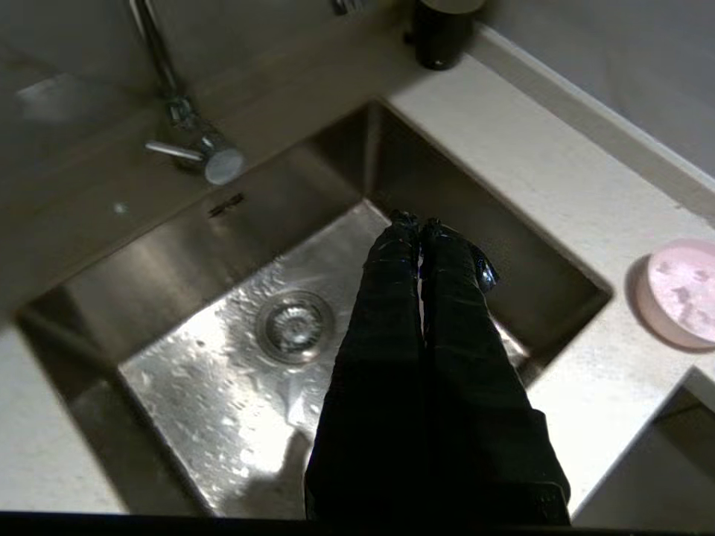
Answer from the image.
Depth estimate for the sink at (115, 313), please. 59.7 cm.
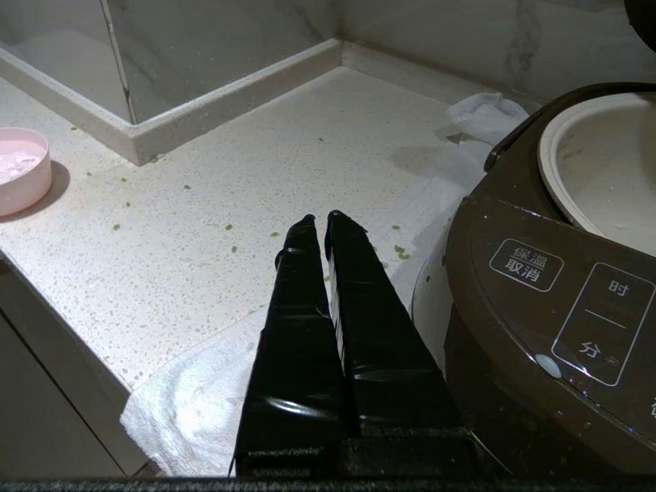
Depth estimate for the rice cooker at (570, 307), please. 15.1 cm.
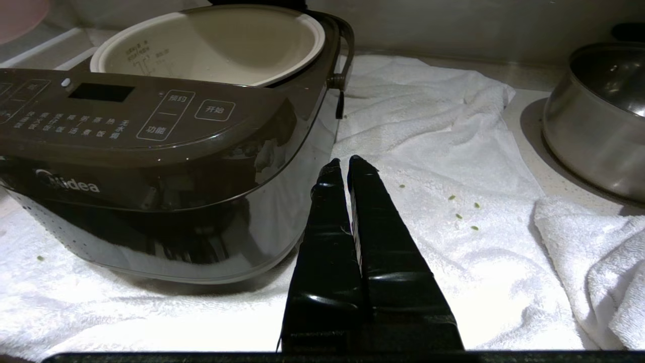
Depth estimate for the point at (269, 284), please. 32.4 cm.
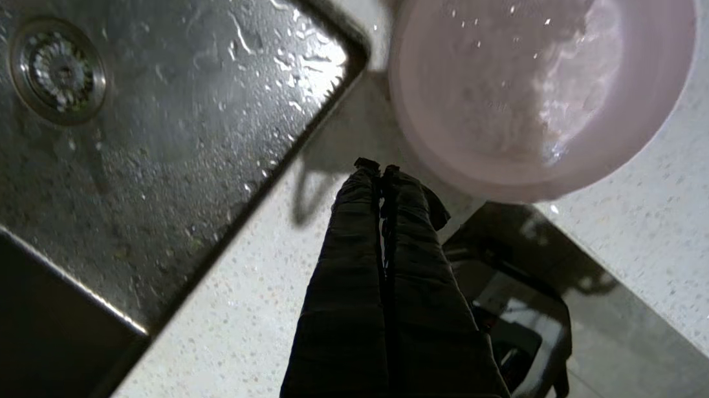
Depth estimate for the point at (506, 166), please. 23.5 cm.
